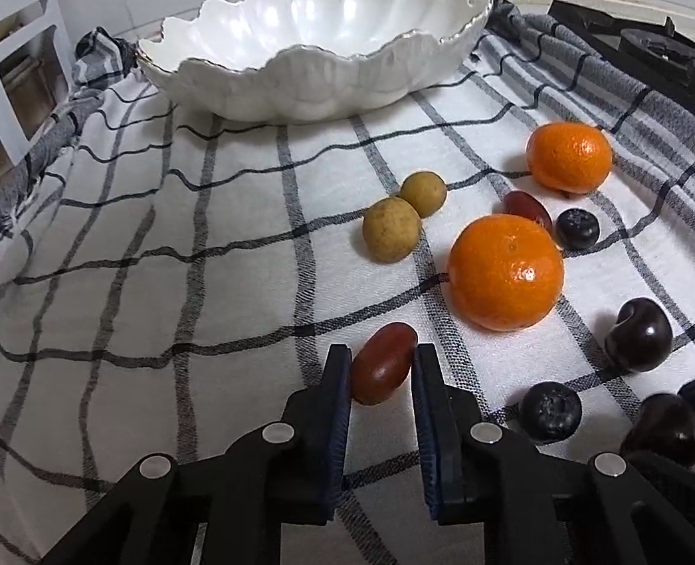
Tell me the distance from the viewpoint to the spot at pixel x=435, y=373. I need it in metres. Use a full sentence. The distance from the camera to the spot at pixel x=435, y=373 is 0.102 m.
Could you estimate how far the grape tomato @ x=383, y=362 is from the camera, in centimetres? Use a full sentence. The grape tomato @ x=383, y=362 lies at roughly 11.6 cm from the camera.
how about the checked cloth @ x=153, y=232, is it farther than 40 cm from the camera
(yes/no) no
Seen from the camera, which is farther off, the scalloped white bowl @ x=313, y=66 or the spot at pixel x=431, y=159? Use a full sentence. Between the spot at pixel x=431, y=159 and the scalloped white bowl @ x=313, y=66, the one that lies farther from the camera is the spot at pixel x=431, y=159.
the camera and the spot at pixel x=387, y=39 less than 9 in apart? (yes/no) no
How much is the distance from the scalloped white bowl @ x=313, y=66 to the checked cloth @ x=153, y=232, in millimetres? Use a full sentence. Between the scalloped white bowl @ x=313, y=66 and the checked cloth @ x=153, y=232, the distance is 124 mm.
